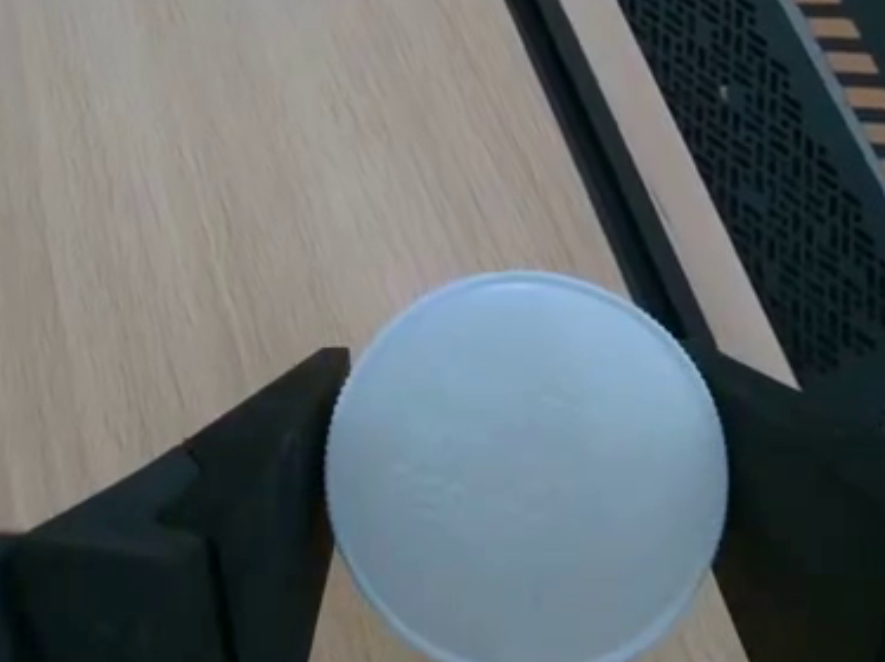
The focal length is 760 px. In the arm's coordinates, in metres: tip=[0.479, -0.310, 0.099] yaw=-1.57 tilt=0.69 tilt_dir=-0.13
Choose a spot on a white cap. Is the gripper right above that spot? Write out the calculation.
White cap: pixel (526, 457)
Going straight down, the gripper lands at: (509, 376)
Gap right in the picture ~ -0.004 m
Gap up in the picture ~ -0.013 m
Picture right, in the arm's axes = (cos(yaw), sin(yaw)) = (cos(-1.57), sin(-1.57)) = (0.001, -1.000)
Picture up, in the arm's axes = (-sin(yaw), cos(yaw)) = (1.000, 0.001)
Move = gap right * picture right + gap up * picture up = -0.004 * (0.001, -1.000) + (-0.013) * (1.000, 0.001) = (-0.013, 0.004) m
Target = tip + move = (0.479, -0.310) + (-0.013, 0.004) = (0.466, -0.306) m
Length of the move = sqrt((-0.013)**2 + 0.004**2) = 0.014 m
Lined up (within 0.02 m)? 0.014 < 0.02, so yes
